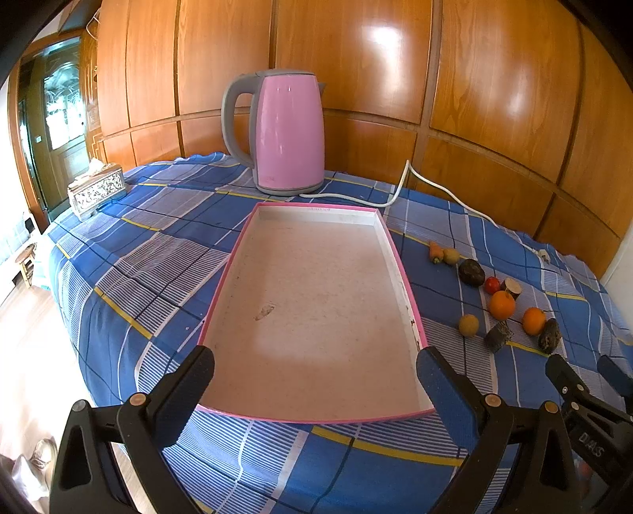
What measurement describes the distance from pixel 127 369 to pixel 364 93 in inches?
24.67

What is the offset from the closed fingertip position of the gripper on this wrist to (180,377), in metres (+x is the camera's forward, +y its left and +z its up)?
(-0.053, 0.051, -0.004)

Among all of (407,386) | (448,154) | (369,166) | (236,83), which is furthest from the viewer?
(369,166)

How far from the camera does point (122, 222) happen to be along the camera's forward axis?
37.5 centimetres

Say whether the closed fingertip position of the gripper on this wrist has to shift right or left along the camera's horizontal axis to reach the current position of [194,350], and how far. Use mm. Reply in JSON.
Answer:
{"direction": "left", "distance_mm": 53}

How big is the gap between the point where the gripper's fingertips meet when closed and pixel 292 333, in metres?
0.089

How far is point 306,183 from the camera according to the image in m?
0.423

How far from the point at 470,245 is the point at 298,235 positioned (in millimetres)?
303

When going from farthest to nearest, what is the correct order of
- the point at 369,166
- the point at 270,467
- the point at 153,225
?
the point at 369,166 > the point at 153,225 > the point at 270,467

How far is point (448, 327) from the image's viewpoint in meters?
0.235

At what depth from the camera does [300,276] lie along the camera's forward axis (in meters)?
0.271

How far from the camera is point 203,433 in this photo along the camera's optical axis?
156 mm

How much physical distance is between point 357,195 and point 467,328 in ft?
1.053

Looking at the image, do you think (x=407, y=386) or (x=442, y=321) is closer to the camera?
(x=407, y=386)

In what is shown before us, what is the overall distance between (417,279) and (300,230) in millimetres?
175

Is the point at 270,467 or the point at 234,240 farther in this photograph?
the point at 234,240

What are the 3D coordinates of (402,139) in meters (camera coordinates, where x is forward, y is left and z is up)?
(0.453, -0.195, 0.301)

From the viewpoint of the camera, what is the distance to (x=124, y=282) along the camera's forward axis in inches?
9.82

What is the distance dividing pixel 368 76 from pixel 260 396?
586 mm

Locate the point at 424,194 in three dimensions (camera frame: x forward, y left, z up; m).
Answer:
(0.478, -0.242, 0.180)

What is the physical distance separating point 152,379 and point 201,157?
0.698 meters

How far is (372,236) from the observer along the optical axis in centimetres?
33.7

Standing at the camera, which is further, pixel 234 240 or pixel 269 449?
pixel 234 240

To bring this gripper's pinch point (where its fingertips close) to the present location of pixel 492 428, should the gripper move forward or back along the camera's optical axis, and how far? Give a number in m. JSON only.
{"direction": "back", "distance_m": 0.084}

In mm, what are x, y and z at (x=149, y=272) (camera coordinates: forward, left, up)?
(264, 215, 4)

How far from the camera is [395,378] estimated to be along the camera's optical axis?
0.609 feet

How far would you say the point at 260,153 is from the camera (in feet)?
1.267
